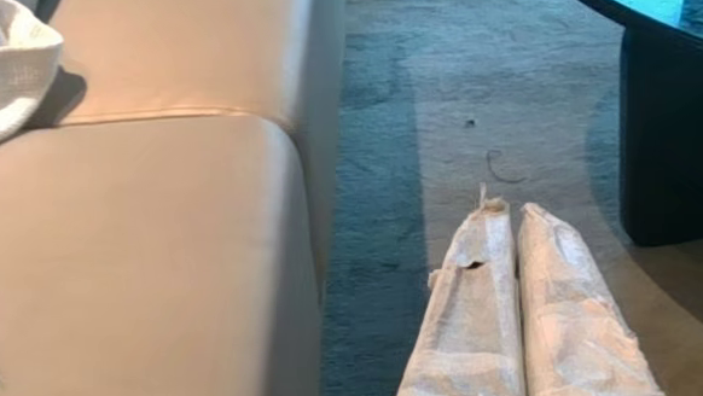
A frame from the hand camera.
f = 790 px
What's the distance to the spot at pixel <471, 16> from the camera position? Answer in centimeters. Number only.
176
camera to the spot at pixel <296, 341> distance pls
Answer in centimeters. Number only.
52
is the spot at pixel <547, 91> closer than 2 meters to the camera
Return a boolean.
True
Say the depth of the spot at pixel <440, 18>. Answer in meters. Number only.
1.76
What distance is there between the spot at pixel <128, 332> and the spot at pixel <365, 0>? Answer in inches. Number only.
60
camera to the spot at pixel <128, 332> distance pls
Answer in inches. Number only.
17
